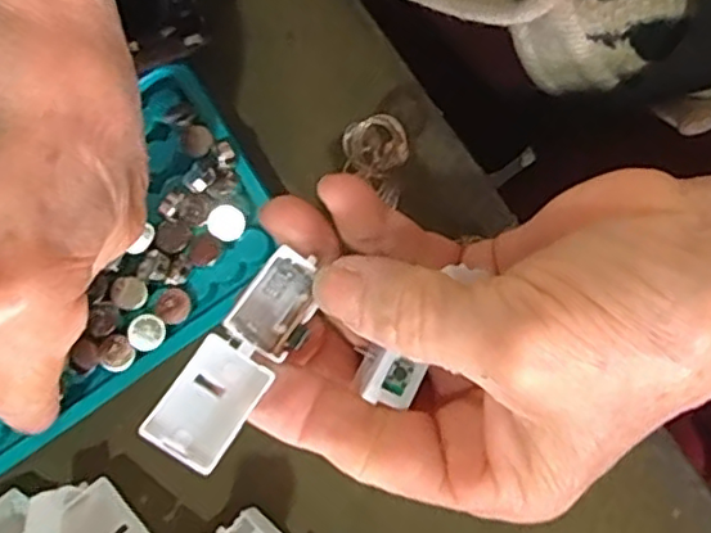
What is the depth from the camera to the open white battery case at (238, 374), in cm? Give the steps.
Opposite edges: (315, 263), (170, 456)
True size parallel to the image plane ≈ 6.1 cm
Size in the image = √((315 − 170)² + (456 − 263)²) = 241 px
Focal length ≈ 730 px
Depth = focal length × true size ÷ size in the image = 730 × 6.1 ÷ 241 = 18.5 cm
